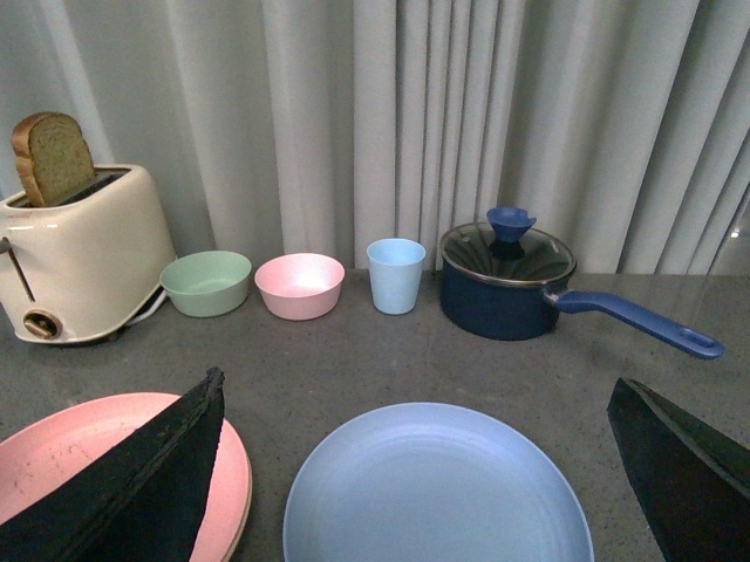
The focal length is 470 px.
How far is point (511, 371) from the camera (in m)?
0.524
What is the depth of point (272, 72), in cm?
56.8
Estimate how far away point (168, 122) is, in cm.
64.2
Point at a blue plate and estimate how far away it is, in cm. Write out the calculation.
Pixel: (434, 485)
Edge pixels: (293, 482), (567, 482)
Size in pixels = 567 − 293 = 274 px
Real size ≈ 21.6 cm
Distance = focal length × real size ÷ size in pixels = 470 × 21.6 ÷ 274 = 37.1 cm
